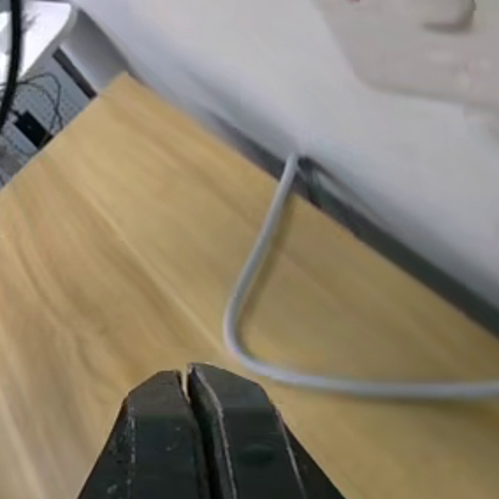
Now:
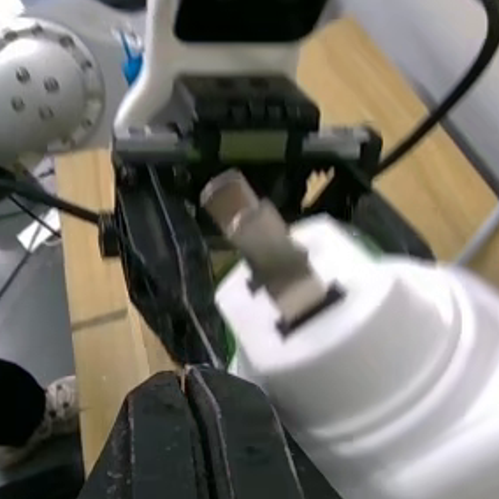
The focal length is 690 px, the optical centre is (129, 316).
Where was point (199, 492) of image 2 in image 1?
on the gripper
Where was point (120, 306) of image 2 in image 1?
out of view
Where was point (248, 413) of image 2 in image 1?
on the gripper
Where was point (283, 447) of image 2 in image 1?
on the gripper
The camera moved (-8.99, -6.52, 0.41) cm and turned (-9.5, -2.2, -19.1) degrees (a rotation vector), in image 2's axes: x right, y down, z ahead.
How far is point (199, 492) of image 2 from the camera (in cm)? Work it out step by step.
Match in image 1: it moves with the camera, so can't triangulate
Depth ≈ 6.8 cm
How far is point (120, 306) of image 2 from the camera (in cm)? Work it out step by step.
Match in image 1: out of view, so can't triangulate
Depth ≈ 49.3 cm
